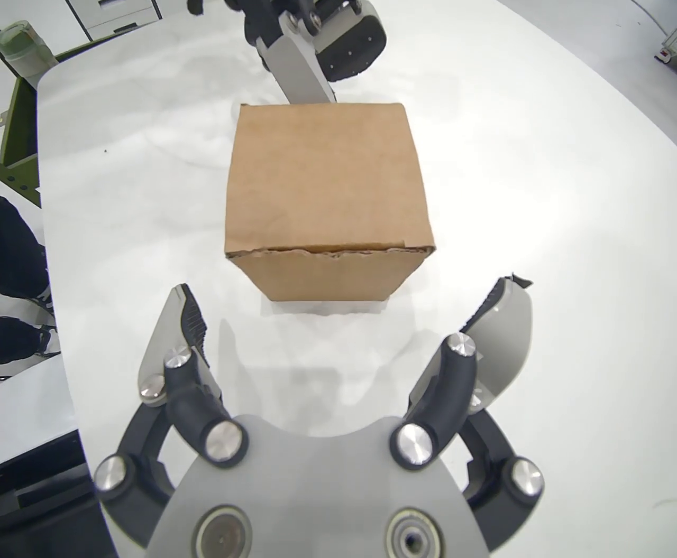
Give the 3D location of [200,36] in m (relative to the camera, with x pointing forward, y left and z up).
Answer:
(0.281, 0.146, 0.279)

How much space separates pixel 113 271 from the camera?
7.38 inches

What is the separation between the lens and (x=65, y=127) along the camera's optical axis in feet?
0.789

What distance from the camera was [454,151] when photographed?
0.215m

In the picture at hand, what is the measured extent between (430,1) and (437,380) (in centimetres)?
46.3

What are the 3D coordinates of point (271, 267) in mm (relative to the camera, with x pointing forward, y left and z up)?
(112, 24, 1)

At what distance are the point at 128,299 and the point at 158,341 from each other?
0.399 ft

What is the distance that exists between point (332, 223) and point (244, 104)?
21.6 centimetres

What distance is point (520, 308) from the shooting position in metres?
0.077

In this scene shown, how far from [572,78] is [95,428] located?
0.541 m

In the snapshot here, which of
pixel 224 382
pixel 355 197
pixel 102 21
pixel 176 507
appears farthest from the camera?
pixel 102 21

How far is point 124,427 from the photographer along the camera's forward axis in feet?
0.501

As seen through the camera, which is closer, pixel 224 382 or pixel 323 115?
pixel 323 115

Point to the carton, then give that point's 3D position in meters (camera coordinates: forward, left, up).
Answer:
(325,185), at (0.105, 0.000, 0.035)

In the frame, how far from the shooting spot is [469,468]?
0.245ft

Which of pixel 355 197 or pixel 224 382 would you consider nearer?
pixel 355 197

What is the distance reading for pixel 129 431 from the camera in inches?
2.90

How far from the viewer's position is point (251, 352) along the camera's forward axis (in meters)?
0.166
